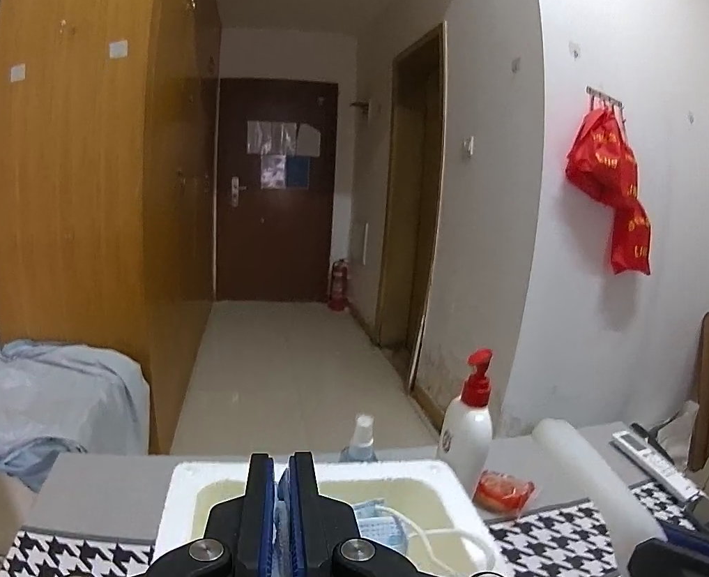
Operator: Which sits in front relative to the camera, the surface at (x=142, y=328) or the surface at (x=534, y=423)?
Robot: The surface at (x=142, y=328) is nearer.
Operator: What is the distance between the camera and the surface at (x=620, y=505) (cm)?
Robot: Its depth is about 45 centimetres.
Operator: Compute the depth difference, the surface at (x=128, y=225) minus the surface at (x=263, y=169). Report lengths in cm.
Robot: Depth difference is -248 centimetres.
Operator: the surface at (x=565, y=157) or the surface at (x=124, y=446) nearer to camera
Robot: The surface at (x=124, y=446) is nearer.
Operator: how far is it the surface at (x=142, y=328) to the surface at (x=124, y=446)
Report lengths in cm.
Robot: approx 39 centimetres
